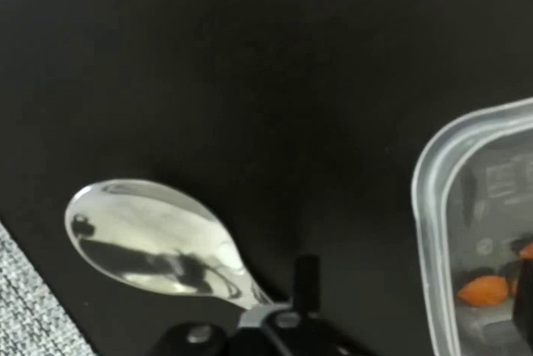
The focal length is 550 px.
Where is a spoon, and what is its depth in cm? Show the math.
Pixel: (149, 236)
Edge pixels: (65, 215), (241, 259)
Apparent span = sqrt((241 - 65)**2 + (259 - 215)**2) = 181 px
True span ~ 5.2 cm
Distance = focal length * true span / apparent span = 550 * 5.2 / 181 = 15.8 cm
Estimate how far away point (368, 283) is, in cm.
19.2
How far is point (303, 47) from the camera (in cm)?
16.5
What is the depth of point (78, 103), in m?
0.162
